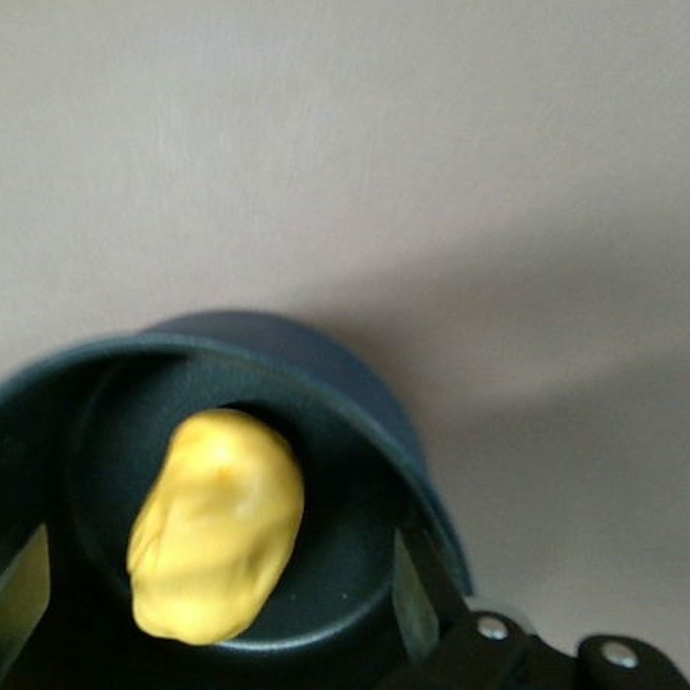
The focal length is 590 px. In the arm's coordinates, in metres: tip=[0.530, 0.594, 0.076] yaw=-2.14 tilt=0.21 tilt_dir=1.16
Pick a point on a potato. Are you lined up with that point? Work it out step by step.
Potato: pixel (217, 527)
Spot straight below the gripper: (248, 500)
Offset right in the image ≈ -0.010 m
Offset up in the image ≈ -0.007 m
Image right, in the arm's axes = (cos(yaw), sin(yaw)) = (cos(-2.14), sin(-2.14)) = (-0.539, -0.842)
Image up, in the arm's axes = (-sin(yaw), cos(yaw)) = (0.842, -0.539)
Move = offset right × image right + offset up × image up = -0.010 × (-0.539, -0.842) + (-0.007) × (0.842, -0.539) = (-0.001, 0.012) m
Goal = tip + move = (0.530, 0.594) + (-0.001, 0.012) = (0.529, 0.606) m
Distance to move = √((-0.001)² + 0.012²) = 0.012 m
Lined up (within 0.02 m)? 0.012 < 0.02, so yes
